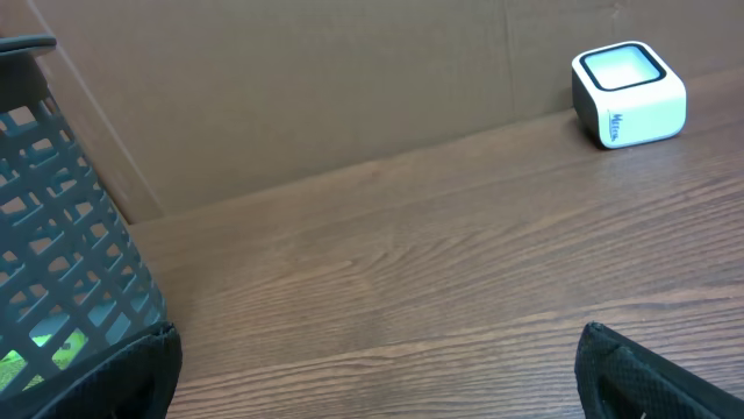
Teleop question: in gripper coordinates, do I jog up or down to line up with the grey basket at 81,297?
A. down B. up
A.
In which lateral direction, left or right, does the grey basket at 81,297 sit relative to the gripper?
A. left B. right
A.
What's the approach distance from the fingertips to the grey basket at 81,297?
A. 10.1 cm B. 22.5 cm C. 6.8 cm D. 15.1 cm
D.
